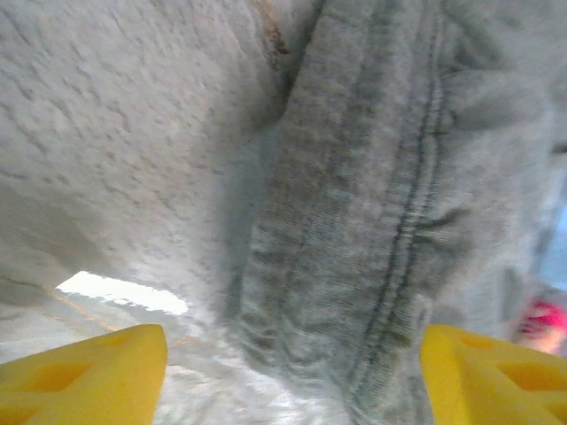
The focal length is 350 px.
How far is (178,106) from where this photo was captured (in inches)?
4.19

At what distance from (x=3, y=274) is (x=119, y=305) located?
0.112 ft

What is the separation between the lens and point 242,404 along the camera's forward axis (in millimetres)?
176

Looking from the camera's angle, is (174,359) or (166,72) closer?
(166,72)

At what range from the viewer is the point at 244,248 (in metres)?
0.143

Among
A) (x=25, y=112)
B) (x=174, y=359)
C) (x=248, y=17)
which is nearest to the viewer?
(x=25, y=112)

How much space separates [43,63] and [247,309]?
94mm

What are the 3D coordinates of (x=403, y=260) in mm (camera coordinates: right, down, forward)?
(37, 15, 112)

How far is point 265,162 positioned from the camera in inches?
5.33

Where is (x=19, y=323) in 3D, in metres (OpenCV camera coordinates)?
(-0.076, 0.031, 0.098)

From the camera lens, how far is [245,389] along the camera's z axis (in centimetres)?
17.4

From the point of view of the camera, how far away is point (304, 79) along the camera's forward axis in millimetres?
119

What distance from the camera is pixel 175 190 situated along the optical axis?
0.378 feet

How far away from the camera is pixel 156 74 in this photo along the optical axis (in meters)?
0.099

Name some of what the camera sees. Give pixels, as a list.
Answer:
- ribbed hem (372,221)

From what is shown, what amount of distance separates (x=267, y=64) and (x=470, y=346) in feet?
0.344

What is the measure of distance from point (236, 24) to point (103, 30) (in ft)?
0.132

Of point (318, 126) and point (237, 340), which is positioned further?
point (237, 340)
